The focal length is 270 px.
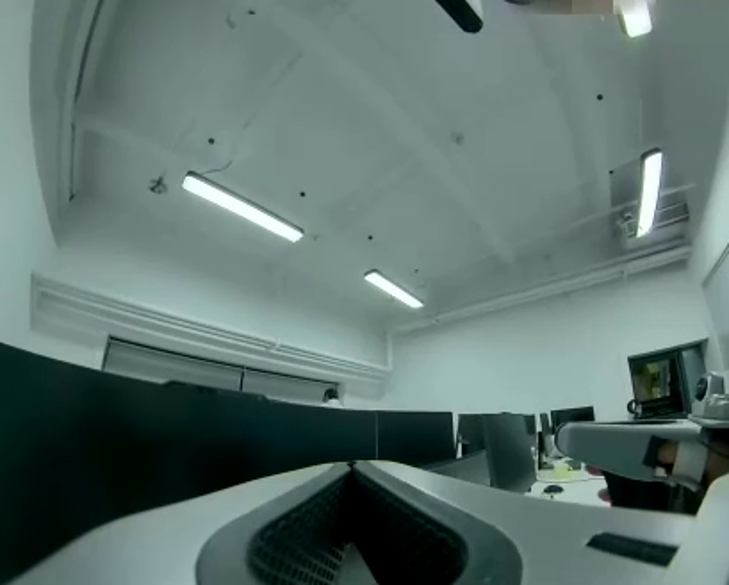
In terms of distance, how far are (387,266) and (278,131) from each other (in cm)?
234.2

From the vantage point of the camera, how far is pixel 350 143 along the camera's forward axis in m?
2.39

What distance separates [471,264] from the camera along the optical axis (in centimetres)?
397.4

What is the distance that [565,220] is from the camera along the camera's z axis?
312.2 cm

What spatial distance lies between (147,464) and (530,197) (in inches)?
145.43

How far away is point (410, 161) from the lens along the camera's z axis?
256.7cm

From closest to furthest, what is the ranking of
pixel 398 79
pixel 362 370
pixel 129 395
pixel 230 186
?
pixel 129 395 → pixel 398 79 → pixel 230 186 → pixel 362 370

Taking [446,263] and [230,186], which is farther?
[446,263]

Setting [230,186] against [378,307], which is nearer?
[230,186]

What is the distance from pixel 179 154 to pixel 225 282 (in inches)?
62.54

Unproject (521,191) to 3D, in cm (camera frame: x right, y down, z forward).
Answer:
(178.6, -119.0, 282.0)

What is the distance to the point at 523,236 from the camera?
341.9 cm

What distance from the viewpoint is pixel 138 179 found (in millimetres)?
2299

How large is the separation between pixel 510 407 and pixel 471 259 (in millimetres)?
2212

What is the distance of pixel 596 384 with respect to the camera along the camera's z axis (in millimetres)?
2758

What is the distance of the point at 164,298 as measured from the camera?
258.7 cm

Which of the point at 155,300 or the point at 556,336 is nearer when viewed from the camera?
the point at 155,300

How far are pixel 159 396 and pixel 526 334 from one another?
4.29m

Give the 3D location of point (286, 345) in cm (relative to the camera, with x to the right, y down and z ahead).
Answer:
(-100.0, 65.9, 328.9)

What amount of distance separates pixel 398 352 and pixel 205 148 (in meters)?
4.16

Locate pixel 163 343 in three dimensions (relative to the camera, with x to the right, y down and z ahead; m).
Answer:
(-2.302, 0.527, 2.597)

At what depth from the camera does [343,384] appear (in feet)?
14.36

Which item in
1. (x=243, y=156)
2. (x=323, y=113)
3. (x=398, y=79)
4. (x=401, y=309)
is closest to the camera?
(x=398, y=79)
